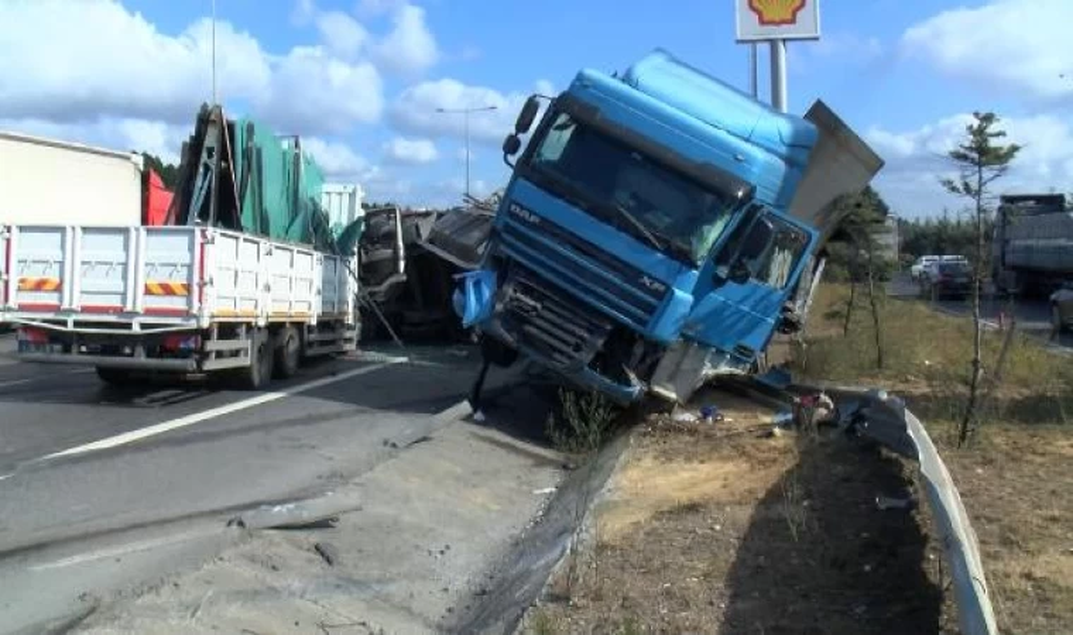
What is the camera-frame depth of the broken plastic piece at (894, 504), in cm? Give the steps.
Edge pixels: (875, 502), (913, 502)
Physical size across the line of sight ≈ 24.6 cm
Apparent size = 913 − 875 = 38 px
Focal length ≈ 1130 px
Depth = focal length × physical size ÷ apparent size = 1130 × 24.6 ÷ 38 = 731.5 cm
